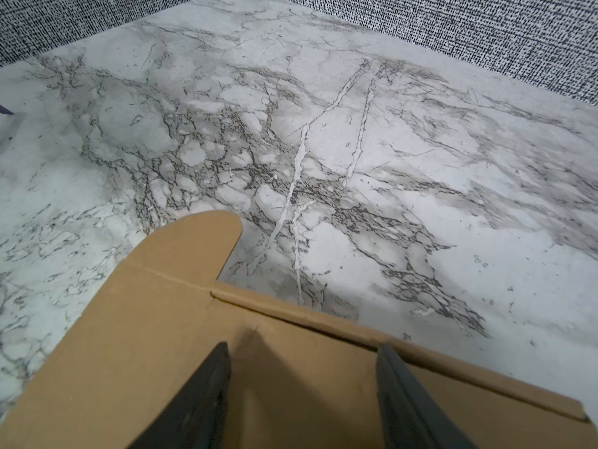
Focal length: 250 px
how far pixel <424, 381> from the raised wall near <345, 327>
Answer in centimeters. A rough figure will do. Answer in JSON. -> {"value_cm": 3}
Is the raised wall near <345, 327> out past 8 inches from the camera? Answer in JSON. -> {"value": false}
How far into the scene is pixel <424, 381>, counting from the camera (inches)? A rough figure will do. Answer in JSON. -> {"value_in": 4}
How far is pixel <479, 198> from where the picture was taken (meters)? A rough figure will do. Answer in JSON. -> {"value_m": 0.21}
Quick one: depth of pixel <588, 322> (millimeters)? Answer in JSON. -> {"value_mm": 157}
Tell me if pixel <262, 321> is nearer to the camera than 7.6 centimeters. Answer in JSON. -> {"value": false}
